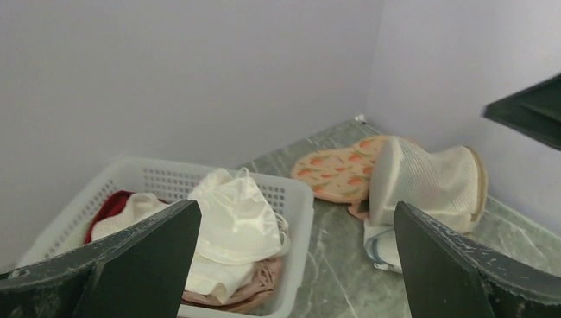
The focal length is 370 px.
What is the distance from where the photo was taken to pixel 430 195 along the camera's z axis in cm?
58.4

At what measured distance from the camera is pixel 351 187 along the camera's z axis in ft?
2.263

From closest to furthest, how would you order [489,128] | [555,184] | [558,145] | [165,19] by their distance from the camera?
1. [558,145]
2. [165,19]
3. [555,184]
4. [489,128]

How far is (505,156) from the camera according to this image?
755mm

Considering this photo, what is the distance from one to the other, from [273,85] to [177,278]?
2.261 feet

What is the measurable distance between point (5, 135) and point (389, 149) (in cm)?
57.0

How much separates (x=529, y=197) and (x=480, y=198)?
0.253 metres

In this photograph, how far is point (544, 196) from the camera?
71.3 centimetres

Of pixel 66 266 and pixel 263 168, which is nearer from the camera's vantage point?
pixel 66 266

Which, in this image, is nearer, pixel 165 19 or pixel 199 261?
pixel 199 261

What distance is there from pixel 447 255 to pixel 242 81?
681mm

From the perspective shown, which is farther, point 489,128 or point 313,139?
point 313,139

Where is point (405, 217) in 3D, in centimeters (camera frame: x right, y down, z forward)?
(4.5, 2.1, 13.1)

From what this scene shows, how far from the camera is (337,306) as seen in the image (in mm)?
556

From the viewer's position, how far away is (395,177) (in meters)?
0.578

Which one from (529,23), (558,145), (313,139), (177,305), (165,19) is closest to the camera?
(177,305)

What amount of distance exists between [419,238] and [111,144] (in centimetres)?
61.6

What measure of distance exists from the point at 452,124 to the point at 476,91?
0.329 feet

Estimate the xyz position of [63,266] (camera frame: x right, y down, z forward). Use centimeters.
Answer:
(-4.7, 2.4, 8.5)

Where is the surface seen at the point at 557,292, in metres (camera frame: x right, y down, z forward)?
(0.047, 0.023, 0.059)

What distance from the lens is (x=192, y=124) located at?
714 mm

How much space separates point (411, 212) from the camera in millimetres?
125

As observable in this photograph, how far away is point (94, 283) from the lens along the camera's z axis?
3.20 inches
